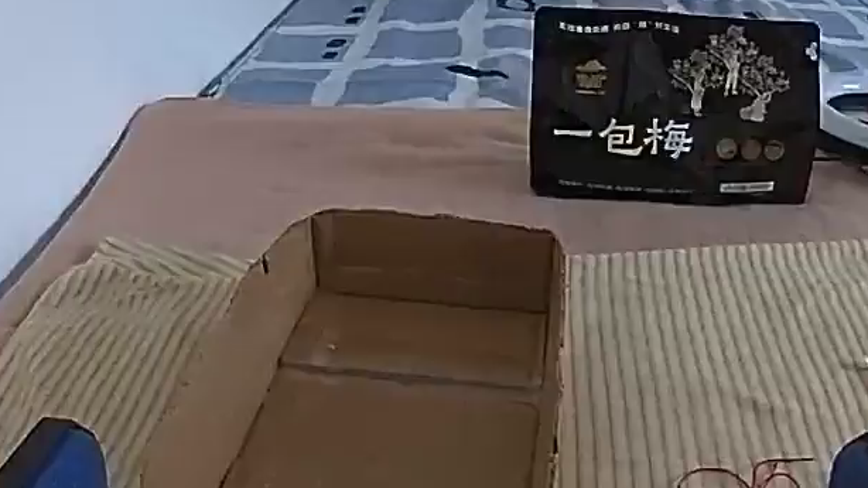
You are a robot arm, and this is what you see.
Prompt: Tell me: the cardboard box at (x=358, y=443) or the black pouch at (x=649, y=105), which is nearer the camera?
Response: the cardboard box

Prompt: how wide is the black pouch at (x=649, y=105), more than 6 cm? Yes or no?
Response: yes

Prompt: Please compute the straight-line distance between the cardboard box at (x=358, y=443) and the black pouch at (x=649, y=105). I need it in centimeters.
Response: 36.6 cm

